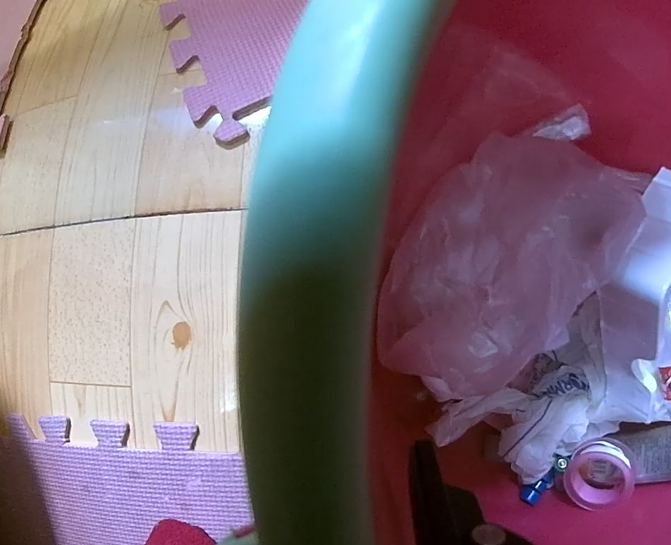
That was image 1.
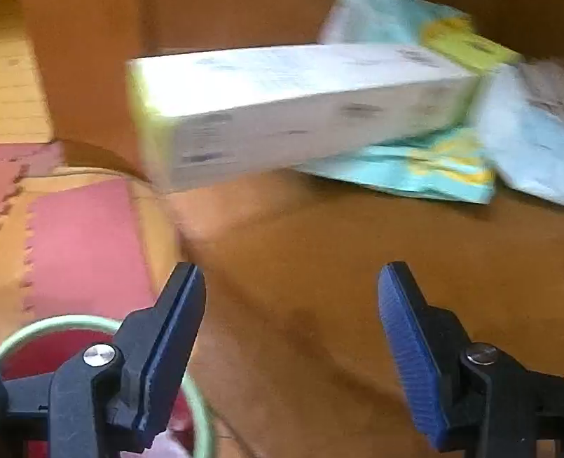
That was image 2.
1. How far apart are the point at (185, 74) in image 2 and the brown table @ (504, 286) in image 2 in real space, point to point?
17.9 cm
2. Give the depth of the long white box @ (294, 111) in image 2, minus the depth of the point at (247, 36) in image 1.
-14.2 cm
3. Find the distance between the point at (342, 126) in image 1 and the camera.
4.4 cm
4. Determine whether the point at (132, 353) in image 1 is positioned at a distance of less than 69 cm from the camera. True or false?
True
